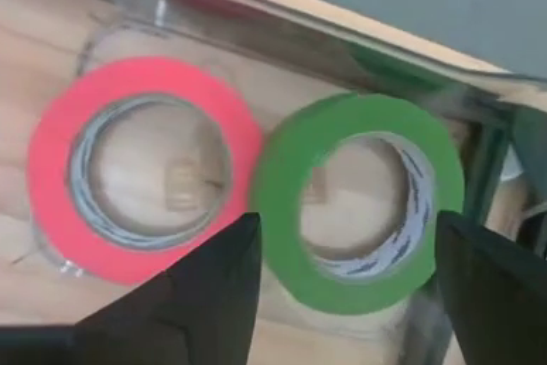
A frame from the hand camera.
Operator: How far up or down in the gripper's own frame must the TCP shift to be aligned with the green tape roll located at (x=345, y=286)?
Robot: Down by 3.7 inches
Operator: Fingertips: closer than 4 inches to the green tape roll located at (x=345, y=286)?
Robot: No
